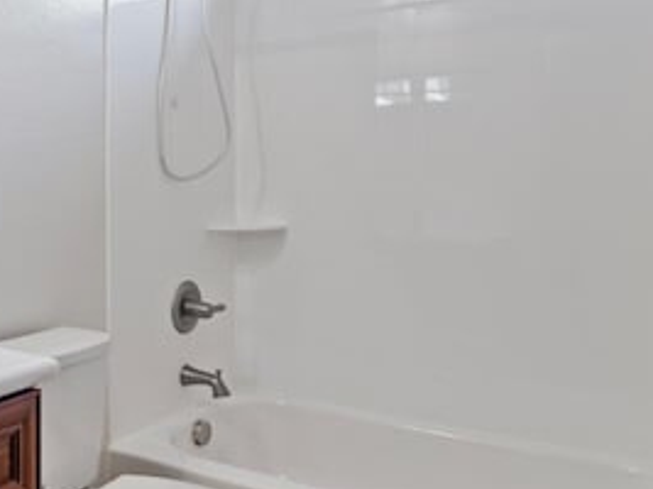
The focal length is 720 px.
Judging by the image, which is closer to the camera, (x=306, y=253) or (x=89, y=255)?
(x=89, y=255)

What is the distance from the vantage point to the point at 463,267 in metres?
2.40

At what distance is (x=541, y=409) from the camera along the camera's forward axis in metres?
2.33

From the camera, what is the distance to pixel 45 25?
1707 millimetres

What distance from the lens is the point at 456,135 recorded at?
2376 millimetres

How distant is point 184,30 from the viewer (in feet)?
7.58

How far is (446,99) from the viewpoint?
7.78ft

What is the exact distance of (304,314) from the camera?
2611 mm

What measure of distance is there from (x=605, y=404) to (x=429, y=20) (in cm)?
127

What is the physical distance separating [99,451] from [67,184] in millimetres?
685

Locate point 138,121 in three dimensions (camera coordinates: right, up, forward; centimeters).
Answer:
(-57, 37, 209)

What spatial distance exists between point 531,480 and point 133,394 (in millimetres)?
1198

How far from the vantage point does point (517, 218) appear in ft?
7.64

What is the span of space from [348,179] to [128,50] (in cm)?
88

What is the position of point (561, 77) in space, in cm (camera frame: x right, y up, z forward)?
(67, 50, 225)

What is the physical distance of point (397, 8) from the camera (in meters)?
2.39

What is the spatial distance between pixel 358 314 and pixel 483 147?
684 millimetres

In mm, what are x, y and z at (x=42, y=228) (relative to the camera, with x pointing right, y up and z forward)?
(-729, 41, 1747)

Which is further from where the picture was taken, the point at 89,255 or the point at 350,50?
the point at 350,50

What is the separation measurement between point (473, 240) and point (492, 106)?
422mm
